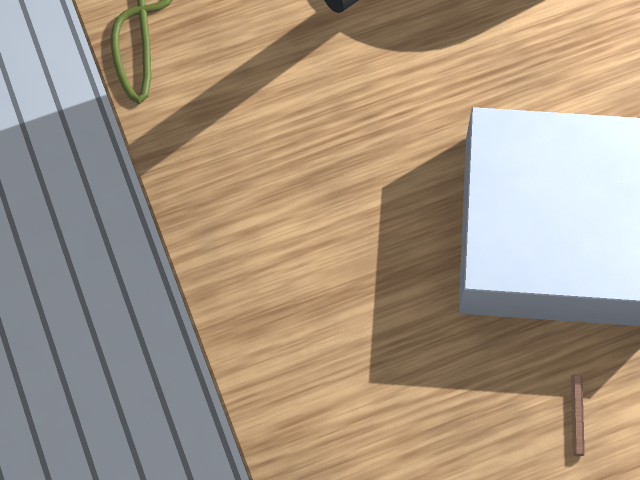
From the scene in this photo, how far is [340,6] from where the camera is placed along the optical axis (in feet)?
3.31

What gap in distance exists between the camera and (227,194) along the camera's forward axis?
3.543 ft

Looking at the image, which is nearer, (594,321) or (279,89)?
(594,321)

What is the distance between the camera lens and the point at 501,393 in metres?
1.02

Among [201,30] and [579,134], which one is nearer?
[579,134]

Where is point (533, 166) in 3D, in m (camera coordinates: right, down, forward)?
(0.154, -0.053, 1.029)

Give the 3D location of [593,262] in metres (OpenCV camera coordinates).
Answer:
(0.192, 0.016, 1.000)

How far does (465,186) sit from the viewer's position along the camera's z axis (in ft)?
3.48

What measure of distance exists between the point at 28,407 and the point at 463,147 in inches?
36.65

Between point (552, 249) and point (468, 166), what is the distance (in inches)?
3.52

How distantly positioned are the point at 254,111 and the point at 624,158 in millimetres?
284

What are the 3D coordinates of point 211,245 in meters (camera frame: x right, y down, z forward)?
(-0.081, 0.004, 1.064)

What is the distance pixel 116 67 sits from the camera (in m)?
1.12

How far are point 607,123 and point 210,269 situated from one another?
31.1 centimetres

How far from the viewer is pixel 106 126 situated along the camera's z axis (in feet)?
6.52

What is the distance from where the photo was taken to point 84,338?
186.8 centimetres

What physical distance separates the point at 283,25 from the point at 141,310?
0.82 meters

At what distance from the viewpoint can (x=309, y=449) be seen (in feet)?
3.29

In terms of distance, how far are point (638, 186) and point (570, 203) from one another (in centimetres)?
5.1

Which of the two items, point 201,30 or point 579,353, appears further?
point 201,30

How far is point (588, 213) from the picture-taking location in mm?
1015
